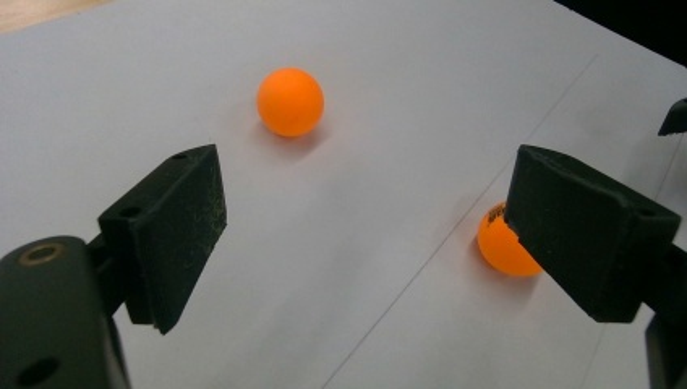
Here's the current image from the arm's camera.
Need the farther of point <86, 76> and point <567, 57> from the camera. point <567, 57>
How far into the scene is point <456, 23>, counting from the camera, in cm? 33.1
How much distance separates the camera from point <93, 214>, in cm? 17.5
